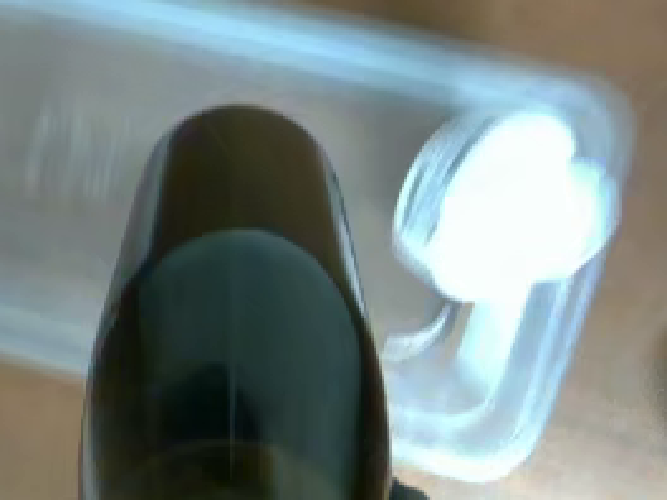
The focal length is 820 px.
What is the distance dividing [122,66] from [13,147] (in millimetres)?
63

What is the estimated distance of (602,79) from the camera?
371 millimetres

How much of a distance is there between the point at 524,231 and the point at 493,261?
13 millimetres

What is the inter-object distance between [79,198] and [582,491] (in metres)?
0.264

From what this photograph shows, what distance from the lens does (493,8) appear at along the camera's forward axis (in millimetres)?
365

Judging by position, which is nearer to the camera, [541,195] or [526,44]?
[541,195]

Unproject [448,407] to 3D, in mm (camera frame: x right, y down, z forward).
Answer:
(50, 72, 386)

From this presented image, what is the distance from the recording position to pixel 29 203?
36.4cm

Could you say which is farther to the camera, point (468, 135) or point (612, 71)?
point (612, 71)

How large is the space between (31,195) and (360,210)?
0.150m

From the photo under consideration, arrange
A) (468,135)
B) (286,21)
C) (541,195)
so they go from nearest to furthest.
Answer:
(541,195)
(468,135)
(286,21)

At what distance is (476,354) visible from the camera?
382 mm

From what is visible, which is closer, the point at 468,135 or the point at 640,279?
the point at 468,135

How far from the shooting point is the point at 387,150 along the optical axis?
1.212ft

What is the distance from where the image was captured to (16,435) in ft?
1.240

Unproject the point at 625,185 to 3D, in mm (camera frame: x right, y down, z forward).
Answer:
(123, -28, 377)

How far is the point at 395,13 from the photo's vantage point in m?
0.363

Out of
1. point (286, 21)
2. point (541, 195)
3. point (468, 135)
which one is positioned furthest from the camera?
point (286, 21)

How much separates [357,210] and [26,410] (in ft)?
0.601

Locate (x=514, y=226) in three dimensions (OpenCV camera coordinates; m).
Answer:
(0.054, -0.008, 0.268)

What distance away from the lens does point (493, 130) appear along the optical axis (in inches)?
10.98

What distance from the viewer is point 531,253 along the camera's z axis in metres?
0.274

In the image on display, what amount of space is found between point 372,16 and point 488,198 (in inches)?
5.31
